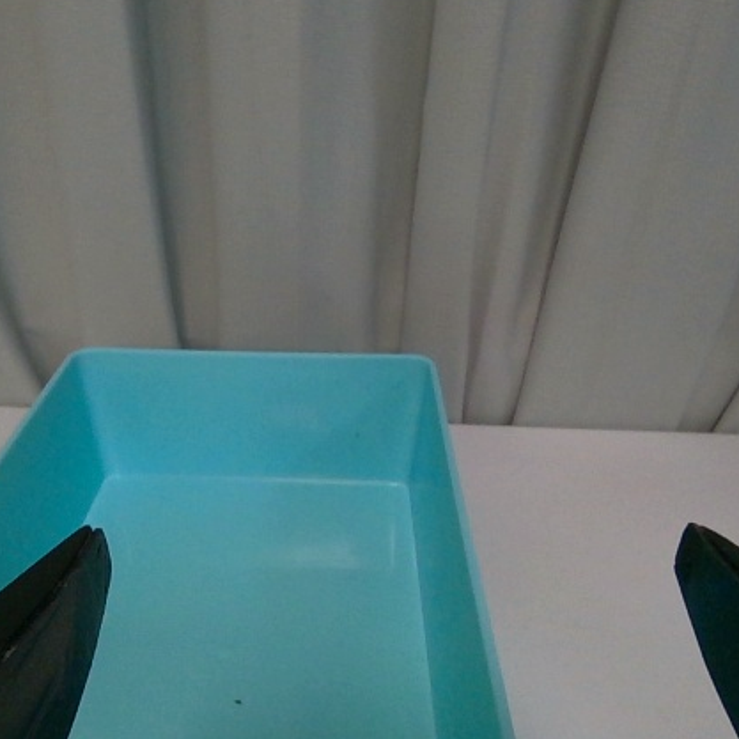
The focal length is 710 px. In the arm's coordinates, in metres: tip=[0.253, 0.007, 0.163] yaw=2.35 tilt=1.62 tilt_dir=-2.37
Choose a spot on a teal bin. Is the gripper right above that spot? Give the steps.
Teal bin: pixel (452, 536)
Where the gripper would land: below the image
Error right in the image: about 0.060 m
Error up in the image: about 0.181 m
Image right, in the arm's axes = (cos(yaw), sin(yaw)) = (cos(2.35), sin(2.35)) = (-0.703, 0.711)
Image up, in the arm's axes = (-sin(yaw), cos(yaw)) = (-0.711, -0.703)
Move = error right * image right + error up * image up = 0.060 * (-0.703, 0.711) + 0.181 * (-0.711, -0.703) = (-0.171, -0.085) m
Goal = tip + move = (0.253, 0.007) + (-0.171, -0.085) = (0.082, -0.078) m
Distance to move = sqrt((-0.171)^2 + (-0.085)^2) = 0.191 m
Lined up (within 0.02 m)? 0.191 >= 0.02, so no
